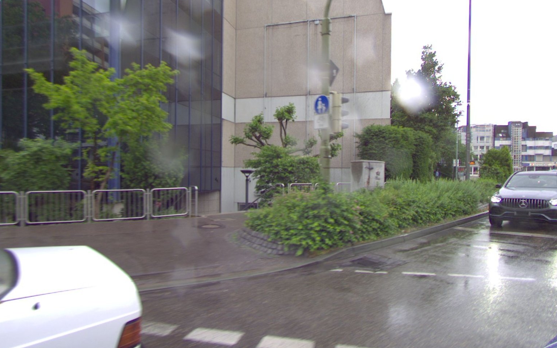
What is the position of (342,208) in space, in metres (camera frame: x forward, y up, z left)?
(7.22, -0.66, -1.26)

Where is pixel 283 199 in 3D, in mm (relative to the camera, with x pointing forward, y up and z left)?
(7911, -539, -96)

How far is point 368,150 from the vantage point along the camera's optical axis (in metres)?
19.7

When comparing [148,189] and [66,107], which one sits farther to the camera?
[148,189]

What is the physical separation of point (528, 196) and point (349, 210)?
6177mm

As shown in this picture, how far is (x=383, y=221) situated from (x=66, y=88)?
8.45 m

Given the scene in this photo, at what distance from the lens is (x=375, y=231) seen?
8.06 m

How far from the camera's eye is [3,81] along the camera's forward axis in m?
14.8

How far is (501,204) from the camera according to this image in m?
10.7

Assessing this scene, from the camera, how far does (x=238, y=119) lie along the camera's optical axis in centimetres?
2504

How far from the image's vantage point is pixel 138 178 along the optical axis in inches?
414

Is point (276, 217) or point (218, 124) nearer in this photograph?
point (276, 217)

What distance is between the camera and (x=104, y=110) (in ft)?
29.7

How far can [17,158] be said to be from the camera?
888cm

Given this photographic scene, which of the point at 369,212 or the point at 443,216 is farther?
the point at 443,216

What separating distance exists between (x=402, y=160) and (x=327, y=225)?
48.1 feet

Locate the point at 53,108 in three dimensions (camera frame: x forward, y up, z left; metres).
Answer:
(8.63, 1.56, 5.55)

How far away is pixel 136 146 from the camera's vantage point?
10538mm

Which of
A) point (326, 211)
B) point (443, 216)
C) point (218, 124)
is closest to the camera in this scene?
point (326, 211)

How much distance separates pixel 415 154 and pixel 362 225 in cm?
1566

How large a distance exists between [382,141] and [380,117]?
12.5 feet

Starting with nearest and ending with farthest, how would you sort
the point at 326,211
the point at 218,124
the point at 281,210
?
the point at 326,211 → the point at 281,210 → the point at 218,124

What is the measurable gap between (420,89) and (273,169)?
2508cm
